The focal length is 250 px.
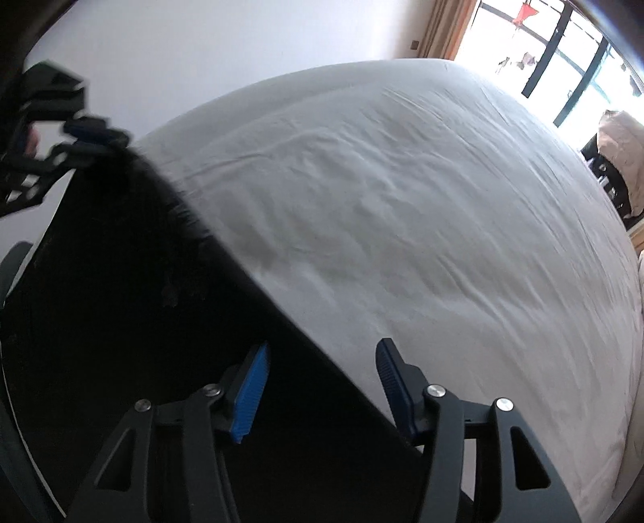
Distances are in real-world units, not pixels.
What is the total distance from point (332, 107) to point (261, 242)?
0.22 meters

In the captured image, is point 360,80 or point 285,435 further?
point 360,80

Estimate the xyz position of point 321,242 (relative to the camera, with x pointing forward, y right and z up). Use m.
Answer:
(0.191, -0.001, 0.027)

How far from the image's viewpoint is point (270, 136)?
0.766 feet

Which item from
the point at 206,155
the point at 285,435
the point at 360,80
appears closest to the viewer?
the point at 285,435

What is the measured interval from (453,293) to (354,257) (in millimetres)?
90

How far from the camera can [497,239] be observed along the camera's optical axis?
21.6 centimetres

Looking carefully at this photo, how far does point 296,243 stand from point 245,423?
0.14 metres

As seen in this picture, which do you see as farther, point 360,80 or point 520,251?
point 360,80

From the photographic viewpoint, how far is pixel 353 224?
0.20m

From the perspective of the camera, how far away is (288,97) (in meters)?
0.27

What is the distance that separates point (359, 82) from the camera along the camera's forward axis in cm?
31.5

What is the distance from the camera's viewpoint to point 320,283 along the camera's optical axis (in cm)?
17.9

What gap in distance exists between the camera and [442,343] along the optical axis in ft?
0.56

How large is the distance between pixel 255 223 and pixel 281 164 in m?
0.07

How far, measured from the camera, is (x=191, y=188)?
199 millimetres

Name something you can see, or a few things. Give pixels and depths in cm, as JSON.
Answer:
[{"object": "sheet", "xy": [403, 201], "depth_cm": 21.6}]

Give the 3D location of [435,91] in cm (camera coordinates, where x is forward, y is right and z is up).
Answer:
(34.6, 22.3, 36.5)
